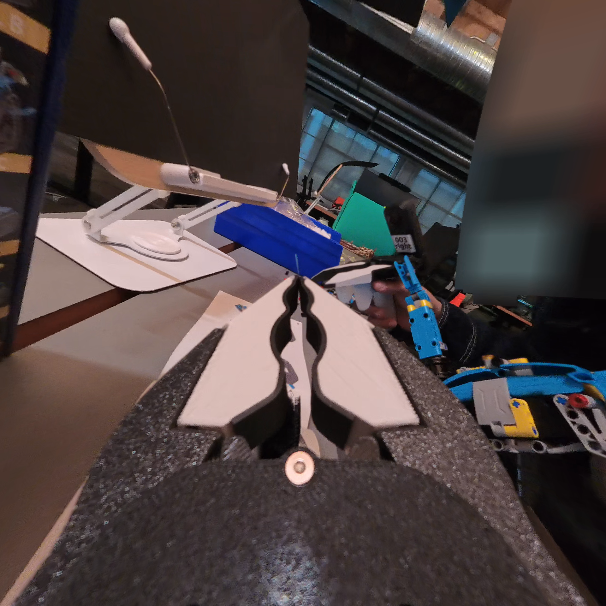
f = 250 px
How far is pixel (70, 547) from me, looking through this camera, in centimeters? 4.4
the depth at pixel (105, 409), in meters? 0.163
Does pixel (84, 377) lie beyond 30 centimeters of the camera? no
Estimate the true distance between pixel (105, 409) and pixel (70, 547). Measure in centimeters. 14.9
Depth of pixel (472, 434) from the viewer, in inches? 2.4
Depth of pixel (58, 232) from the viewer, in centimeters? 29.2
